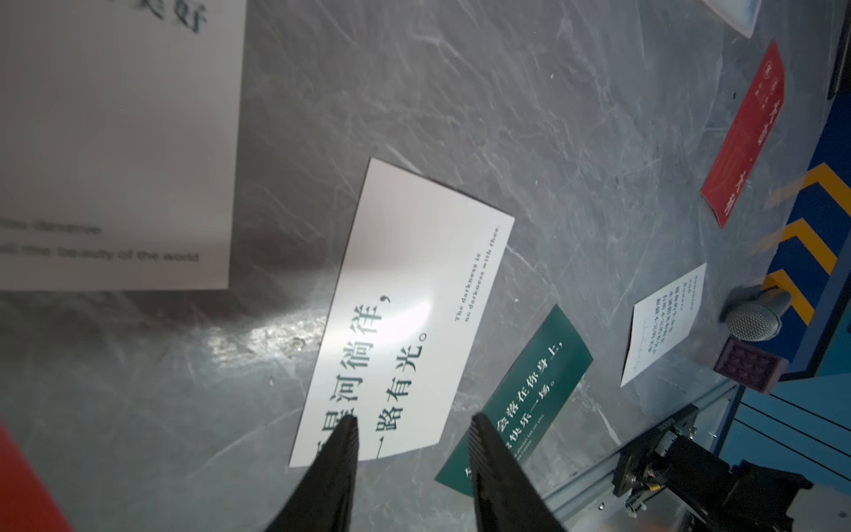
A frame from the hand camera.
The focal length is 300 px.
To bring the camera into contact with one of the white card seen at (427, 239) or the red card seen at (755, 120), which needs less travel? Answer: the white card
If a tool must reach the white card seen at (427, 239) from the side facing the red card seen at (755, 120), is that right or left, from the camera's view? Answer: right
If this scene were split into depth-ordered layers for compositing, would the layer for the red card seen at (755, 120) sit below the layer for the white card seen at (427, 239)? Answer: yes
